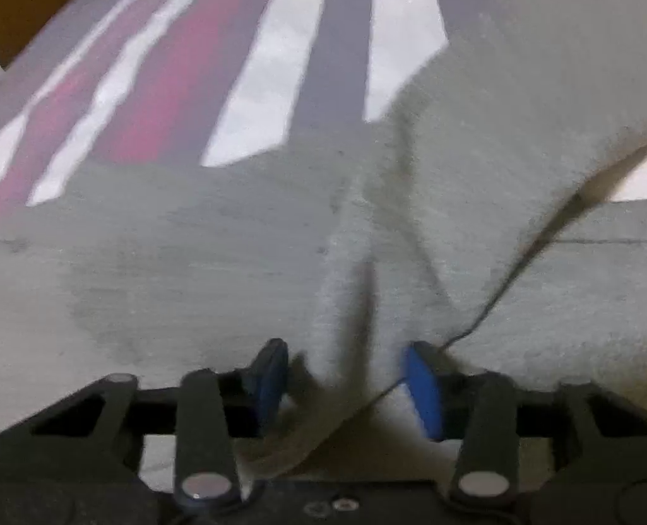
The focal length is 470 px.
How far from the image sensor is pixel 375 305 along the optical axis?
0.154 metres

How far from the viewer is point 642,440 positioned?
0.197ft

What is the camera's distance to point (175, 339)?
0.188 m

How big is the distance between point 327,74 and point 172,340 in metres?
0.233

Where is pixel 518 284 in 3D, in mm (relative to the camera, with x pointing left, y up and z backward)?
(-67, -8, -153)

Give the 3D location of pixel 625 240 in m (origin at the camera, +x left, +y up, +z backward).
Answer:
(-0.110, 0.007, -0.147)

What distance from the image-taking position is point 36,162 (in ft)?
1.451

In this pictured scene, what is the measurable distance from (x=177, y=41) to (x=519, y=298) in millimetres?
498

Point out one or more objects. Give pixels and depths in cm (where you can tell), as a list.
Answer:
- pants [549, 77]
- striped bed cover [296, 21]: 40.9 cm

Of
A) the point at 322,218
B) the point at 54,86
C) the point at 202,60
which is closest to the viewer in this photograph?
the point at 322,218

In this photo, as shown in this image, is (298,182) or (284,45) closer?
(298,182)

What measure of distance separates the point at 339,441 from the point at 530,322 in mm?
73

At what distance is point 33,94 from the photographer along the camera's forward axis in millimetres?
619

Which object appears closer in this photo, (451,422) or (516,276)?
(451,422)

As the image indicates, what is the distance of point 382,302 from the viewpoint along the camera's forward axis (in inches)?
6.07

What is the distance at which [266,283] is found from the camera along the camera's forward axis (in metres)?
0.190

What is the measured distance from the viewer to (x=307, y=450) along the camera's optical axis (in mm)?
139

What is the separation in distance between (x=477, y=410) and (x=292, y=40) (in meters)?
0.382
